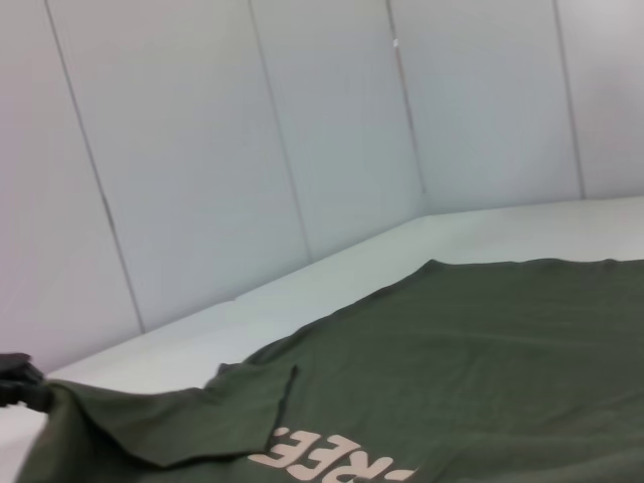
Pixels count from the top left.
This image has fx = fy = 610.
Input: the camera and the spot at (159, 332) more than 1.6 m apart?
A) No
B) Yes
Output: A)
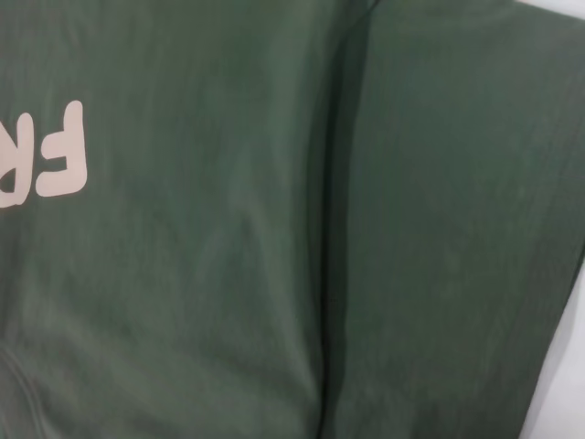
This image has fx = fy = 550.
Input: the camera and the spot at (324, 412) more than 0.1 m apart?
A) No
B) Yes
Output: B)
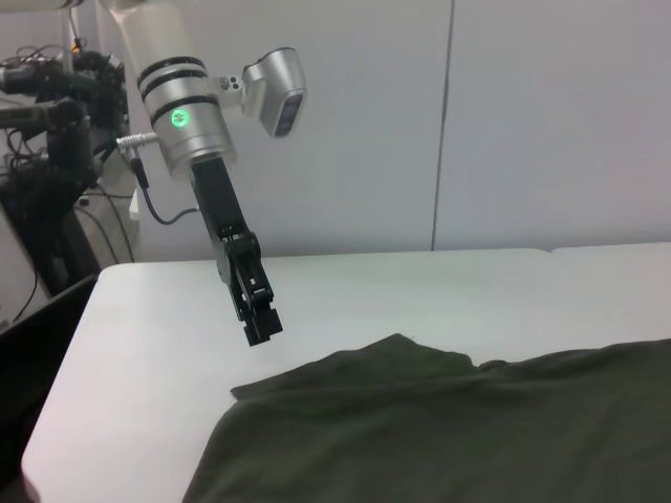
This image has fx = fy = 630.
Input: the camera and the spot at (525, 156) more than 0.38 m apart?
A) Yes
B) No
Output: A)
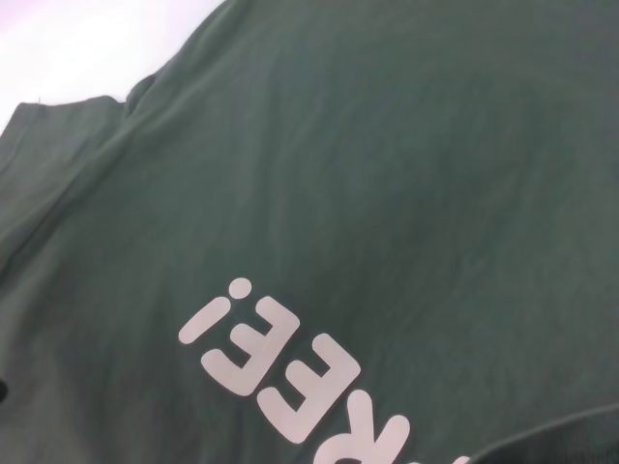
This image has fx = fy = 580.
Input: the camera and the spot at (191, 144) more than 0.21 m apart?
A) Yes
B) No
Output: A)
